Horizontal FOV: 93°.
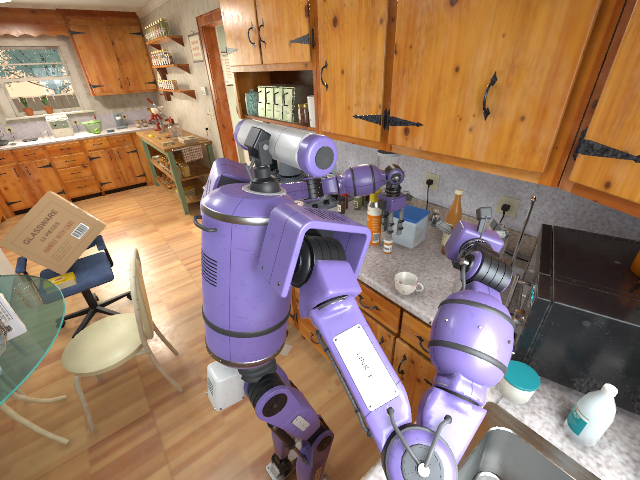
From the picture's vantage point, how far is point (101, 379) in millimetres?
1894

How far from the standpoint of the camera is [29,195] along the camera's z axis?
423.9 cm

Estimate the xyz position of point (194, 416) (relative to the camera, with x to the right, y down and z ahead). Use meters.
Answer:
(-0.700, 0.984, 1.690)

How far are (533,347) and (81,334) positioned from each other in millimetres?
2050

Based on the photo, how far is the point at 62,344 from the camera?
2185mm

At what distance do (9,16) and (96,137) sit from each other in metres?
1.561

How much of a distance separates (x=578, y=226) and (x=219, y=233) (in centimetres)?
129.1

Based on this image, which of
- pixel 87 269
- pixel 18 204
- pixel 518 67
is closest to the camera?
pixel 518 67

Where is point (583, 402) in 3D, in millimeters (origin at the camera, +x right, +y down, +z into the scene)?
(564, 348, 649)

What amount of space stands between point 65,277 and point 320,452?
202.0 cm

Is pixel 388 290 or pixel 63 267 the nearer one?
pixel 388 290

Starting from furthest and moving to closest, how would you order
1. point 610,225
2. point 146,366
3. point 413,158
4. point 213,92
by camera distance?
point 213,92 → point 146,366 → point 413,158 → point 610,225

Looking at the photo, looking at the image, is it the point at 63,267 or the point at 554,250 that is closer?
the point at 554,250

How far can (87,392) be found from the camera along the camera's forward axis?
6.056 feet

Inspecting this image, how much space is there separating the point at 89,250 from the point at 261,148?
3.643 meters

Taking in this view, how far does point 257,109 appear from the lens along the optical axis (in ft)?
7.411

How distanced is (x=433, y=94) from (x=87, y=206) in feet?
16.800

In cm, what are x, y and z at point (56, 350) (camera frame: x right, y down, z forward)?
(-186.0, 78.0, 214.0)

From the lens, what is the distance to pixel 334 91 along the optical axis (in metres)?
1.436

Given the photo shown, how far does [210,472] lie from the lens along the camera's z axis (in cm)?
145.2

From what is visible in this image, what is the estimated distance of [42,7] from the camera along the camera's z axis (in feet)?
12.632

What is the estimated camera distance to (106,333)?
1637 mm

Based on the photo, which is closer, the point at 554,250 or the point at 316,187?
the point at 554,250
